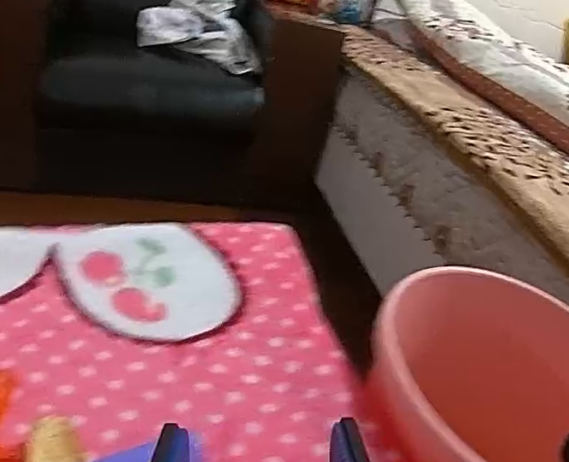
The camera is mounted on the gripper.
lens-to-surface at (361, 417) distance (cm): 26.9
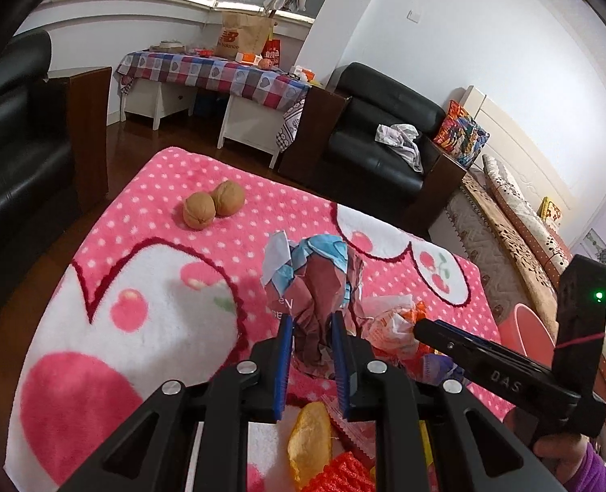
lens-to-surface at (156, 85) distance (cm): 111.8
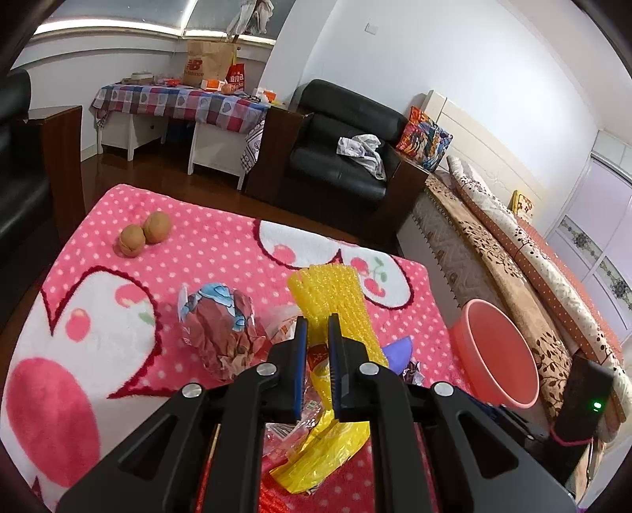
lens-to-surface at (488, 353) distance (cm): 38.4
